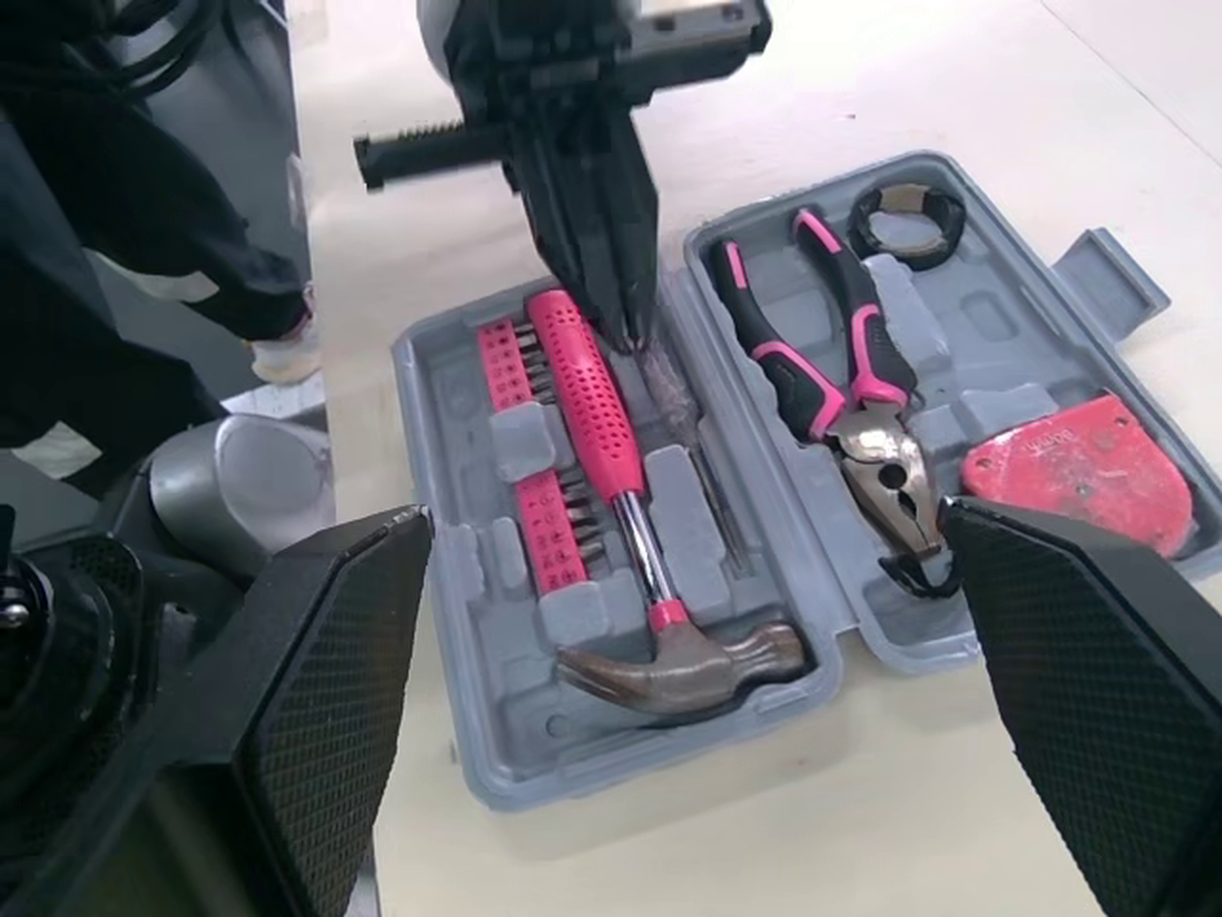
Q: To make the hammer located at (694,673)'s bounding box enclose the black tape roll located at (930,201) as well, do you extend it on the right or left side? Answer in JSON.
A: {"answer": "right"}
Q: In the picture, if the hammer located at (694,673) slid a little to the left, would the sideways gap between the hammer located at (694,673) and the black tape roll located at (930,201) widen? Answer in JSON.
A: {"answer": "yes"}
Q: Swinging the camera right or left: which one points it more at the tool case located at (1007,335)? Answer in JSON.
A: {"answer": "right"}
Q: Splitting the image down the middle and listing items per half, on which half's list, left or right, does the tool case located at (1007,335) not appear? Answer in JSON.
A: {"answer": "left"}
